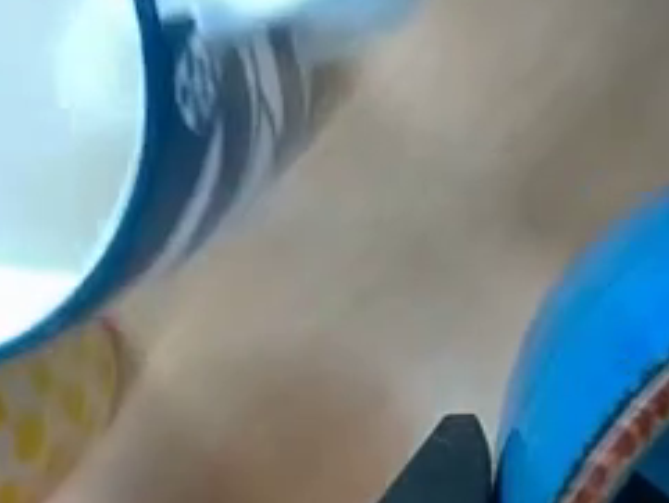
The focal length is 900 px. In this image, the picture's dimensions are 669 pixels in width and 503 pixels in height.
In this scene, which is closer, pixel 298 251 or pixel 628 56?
pixel 628 56

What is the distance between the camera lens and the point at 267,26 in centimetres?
12.5

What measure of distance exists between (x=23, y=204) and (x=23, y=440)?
0.255 feet

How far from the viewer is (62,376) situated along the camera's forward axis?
208 millimetres

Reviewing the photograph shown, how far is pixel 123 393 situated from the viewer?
24.5cm

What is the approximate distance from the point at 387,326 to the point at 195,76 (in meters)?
0.111

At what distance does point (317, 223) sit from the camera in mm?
222

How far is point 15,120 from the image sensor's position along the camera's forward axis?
0.129 metres

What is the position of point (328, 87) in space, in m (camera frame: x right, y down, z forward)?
(-0.001, -0.038, 0.215)

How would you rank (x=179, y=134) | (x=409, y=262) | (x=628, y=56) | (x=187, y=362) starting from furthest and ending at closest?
(x=187, y=362) > (x=409, y=262) > (x=628, y=56) > (x=179, y=134)

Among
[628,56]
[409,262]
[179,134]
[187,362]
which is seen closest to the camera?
[179,134]

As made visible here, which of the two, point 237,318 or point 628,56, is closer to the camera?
point 628,56

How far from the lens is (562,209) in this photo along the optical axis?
8.12 inches

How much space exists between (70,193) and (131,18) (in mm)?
26

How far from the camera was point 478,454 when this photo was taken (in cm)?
9.1

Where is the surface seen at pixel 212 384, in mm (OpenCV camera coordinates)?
(-31, 35, 238)

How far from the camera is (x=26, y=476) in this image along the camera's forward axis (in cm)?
19.2

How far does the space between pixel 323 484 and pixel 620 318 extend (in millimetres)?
167

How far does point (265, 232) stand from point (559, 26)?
0.280 ft

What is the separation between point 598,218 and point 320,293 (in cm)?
7.0

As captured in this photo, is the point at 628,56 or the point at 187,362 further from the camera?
the point at 187,362

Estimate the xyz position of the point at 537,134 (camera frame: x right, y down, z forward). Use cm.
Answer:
(4.7, -2.7, 20.5)

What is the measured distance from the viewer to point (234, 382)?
23.6 centimetres
